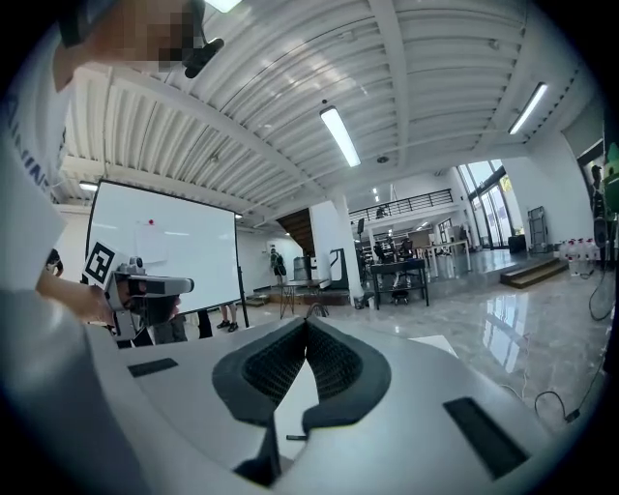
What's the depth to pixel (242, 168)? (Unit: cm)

236.6 cm

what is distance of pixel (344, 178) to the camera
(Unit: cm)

319.3 cm

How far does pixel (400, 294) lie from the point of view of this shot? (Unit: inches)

100.4 in

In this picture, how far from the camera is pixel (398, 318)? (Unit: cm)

198.5 cm

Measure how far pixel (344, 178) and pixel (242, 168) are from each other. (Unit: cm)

223.0 cm

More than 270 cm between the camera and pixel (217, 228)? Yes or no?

No

